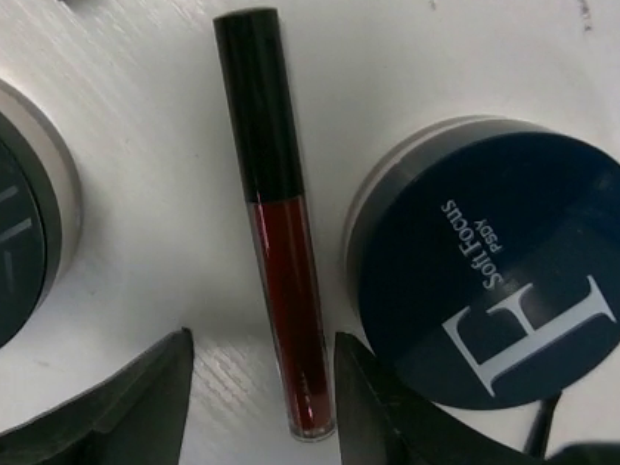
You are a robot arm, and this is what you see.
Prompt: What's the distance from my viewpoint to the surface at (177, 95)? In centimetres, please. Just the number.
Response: 12.9

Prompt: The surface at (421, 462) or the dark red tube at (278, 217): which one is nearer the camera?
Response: surface at (421, 462)

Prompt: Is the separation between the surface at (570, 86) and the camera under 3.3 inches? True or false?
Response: False

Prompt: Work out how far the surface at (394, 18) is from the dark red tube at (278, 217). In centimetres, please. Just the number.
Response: 5.0

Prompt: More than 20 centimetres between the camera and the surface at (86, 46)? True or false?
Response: False

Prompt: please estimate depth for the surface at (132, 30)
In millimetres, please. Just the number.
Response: 124

